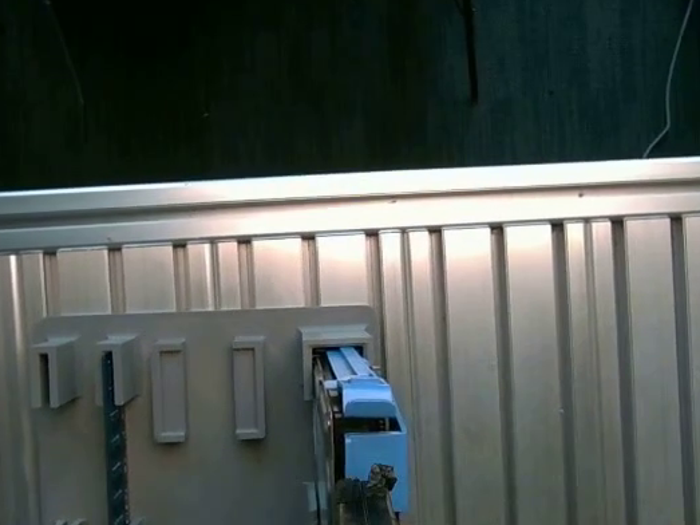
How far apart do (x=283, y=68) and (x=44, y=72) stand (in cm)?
50.8

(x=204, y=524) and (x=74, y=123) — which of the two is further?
(x=74, y=123)

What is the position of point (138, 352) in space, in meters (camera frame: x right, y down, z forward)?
(-0.126, 0.054, 0.309)

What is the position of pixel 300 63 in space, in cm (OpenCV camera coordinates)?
(-10.7, -42.4, 113.7)

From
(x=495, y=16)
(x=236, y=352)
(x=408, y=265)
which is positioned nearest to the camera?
(x=236, y=352)

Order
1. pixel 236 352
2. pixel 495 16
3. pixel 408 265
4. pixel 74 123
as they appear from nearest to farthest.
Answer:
1. pixel 236 352
2. pixel 408 265
3. pixel 74 123
4. pixel 495 16

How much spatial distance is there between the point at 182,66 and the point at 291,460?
1016 mm

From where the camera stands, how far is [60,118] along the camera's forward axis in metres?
1.102

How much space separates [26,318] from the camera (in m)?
0.311

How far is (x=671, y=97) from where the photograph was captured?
3.988ft

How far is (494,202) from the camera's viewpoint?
13.45 inches

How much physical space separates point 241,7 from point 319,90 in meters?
0.242

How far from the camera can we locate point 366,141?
1145 millimetres

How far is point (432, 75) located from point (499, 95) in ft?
0.504

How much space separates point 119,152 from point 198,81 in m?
0.225

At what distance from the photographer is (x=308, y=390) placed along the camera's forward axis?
0.286 m

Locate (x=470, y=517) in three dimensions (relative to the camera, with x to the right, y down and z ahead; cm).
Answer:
(7.7, 16.4, 33.7)

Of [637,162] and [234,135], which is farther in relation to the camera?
[234,135]

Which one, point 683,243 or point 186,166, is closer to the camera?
point 683,243

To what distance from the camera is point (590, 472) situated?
343 mm

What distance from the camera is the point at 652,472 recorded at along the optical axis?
0.346 m

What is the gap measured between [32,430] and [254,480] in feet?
0.456

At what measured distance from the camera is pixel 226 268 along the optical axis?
32.4cm
